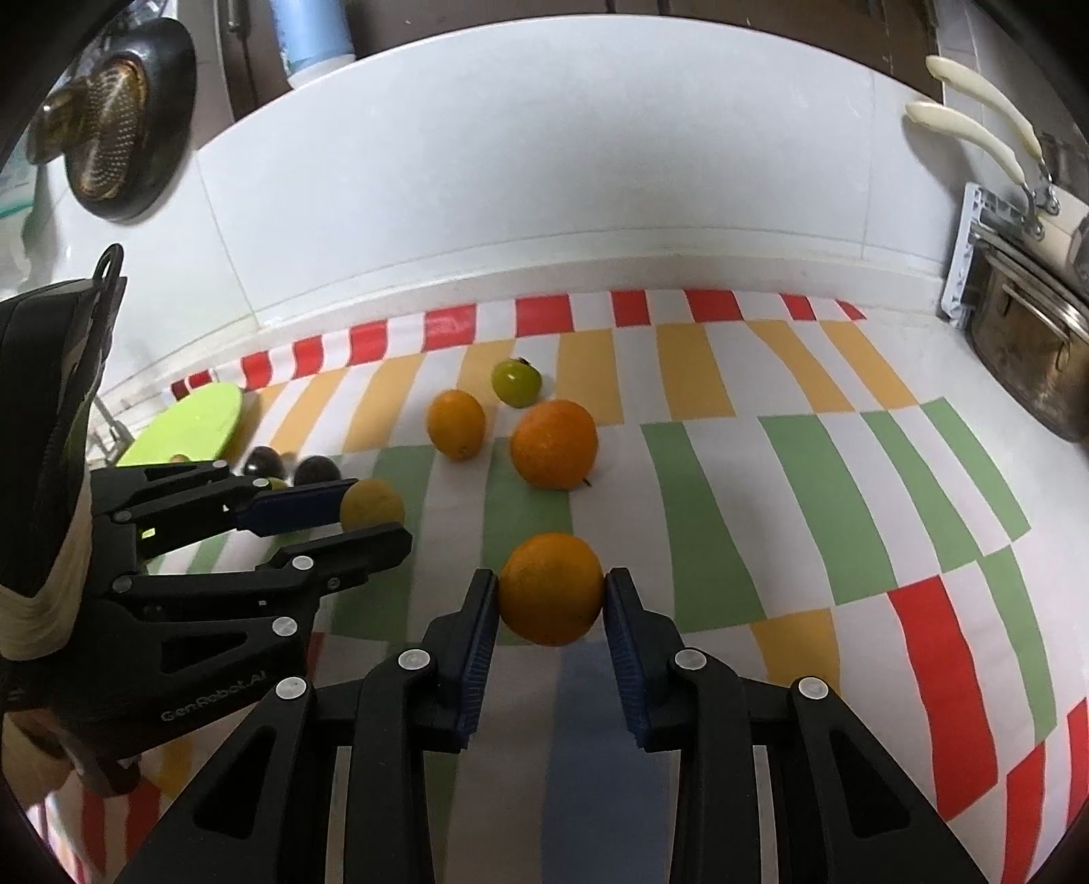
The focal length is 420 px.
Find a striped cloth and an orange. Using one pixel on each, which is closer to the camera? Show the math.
Striped cloth: at (817, 477), depth ≈ 18.0 cm
Orange: at (552, 589), depth ≈ 10.9 cm
Comparison: 10.9 < 18.0
Closer: orange
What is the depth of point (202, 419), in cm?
29.2
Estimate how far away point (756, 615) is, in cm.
14.0
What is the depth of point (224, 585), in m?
0.086
